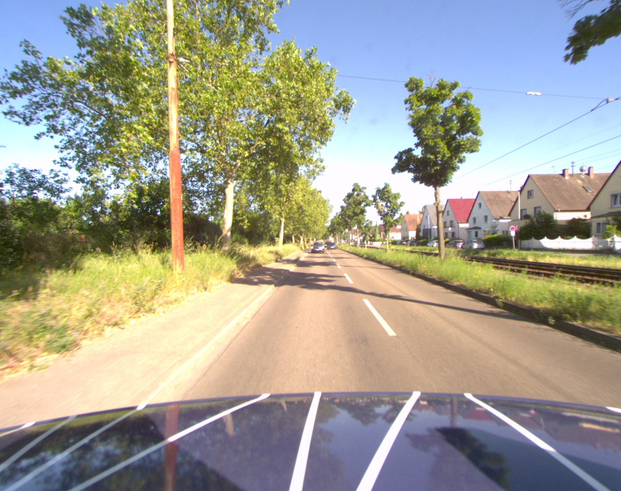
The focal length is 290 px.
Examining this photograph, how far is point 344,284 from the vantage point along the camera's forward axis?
36.3ft

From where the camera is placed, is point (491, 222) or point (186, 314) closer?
point (186, 314)

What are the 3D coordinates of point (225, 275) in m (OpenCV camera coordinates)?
(-3.09, 1.11, 10.72)

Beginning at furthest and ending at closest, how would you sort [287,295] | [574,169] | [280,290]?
[574,169]
[280,290]
[287,295]

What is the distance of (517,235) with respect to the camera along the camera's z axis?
39618 millimetres

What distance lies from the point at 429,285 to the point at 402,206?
41.5 ft

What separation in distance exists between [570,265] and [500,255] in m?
6.21

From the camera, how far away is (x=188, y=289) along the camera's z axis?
25.8 feet

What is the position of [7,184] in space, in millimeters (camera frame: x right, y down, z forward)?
(-11664, -2329, 11605)

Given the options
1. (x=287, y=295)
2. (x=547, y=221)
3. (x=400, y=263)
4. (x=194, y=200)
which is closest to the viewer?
(x=287, y=295)

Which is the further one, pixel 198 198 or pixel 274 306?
pixel 198 198

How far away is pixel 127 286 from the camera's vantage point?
19.5 ft

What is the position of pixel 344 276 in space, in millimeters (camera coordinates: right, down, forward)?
(1582, 1417, 13328)

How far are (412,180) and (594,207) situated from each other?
3147 cm

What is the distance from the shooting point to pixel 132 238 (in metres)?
18.4

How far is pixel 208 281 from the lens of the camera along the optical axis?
885 centimetres

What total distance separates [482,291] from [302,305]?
473cm

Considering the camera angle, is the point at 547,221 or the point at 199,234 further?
the point at 547,221

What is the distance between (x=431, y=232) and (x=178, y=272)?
79512 millimetres

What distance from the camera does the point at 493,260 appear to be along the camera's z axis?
20163 millimetres

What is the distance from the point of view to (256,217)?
37.5m

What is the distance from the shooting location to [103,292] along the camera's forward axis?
556cm

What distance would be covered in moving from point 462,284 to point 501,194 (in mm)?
56196
